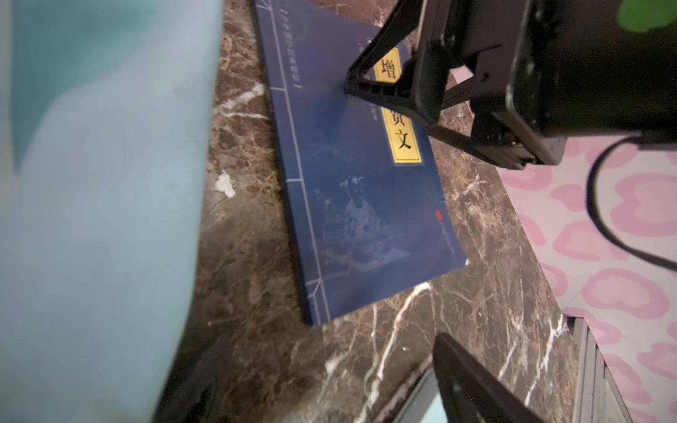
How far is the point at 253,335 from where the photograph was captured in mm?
107

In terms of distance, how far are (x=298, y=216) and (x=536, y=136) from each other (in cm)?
11.7

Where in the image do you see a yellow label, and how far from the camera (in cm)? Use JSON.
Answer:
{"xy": [403, 144], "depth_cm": 18.1}

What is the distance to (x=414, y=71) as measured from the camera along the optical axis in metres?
0.098

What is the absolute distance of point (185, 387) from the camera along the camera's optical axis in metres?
0.067

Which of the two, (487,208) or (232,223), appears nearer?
(232,223)

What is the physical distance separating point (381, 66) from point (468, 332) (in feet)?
0.686

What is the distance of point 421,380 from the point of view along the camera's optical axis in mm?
153

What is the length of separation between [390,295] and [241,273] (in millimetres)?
92

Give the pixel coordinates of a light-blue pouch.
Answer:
(92, 219)

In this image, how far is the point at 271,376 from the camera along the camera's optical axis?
10.8 cm

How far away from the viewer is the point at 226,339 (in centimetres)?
9.0

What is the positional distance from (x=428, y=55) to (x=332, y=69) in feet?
0.268

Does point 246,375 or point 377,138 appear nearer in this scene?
point 246,375

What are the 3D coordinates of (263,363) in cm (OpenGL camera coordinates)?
(-3.0, -6.4, -10.7)

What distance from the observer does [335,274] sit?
132mm

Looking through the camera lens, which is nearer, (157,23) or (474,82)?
(157,23)

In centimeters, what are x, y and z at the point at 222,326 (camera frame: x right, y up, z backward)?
(-4.6, -4.6, -10.2)

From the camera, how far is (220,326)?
0.332 feet
